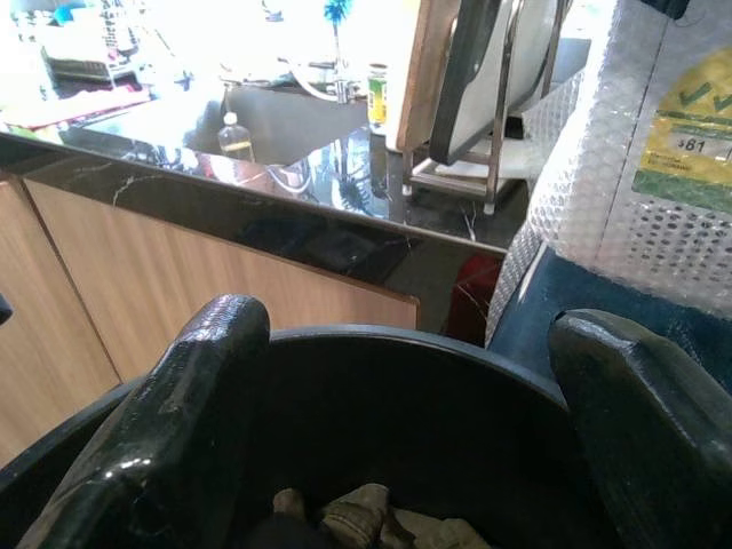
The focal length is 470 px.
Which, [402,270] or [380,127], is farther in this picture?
[380,127]

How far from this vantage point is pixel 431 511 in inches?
12.21

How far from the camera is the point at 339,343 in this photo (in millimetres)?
260

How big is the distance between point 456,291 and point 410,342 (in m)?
0.280

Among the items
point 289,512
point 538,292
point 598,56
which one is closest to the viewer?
point 598,56

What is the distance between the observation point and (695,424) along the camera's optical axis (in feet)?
0.202

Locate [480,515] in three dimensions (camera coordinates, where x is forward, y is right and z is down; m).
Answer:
(0.287, 0.069, 0.150)

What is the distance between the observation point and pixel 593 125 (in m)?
0.264

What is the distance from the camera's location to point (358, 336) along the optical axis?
0.258m

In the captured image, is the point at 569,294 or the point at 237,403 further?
the point at 569,294

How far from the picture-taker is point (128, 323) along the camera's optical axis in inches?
41.29

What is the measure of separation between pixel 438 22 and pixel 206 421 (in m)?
0.458

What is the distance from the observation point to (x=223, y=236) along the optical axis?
0.722 meters

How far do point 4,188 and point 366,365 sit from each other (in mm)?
981

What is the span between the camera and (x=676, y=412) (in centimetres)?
6.4

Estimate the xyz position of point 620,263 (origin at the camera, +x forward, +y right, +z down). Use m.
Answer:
(0.297, 0.161, -0.007)

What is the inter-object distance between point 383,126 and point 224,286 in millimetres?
383

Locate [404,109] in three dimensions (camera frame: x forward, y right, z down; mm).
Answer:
(470, 35, -167)

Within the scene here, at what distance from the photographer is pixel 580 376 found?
89 mm

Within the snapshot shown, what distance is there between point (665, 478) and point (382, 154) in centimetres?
64.6

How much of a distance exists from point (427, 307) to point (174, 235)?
474 mm

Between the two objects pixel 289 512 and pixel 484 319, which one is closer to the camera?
pixel 289 512

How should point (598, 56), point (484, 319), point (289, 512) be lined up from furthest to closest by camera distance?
point (484, 319) → point (289, 512) → point (598, 56)
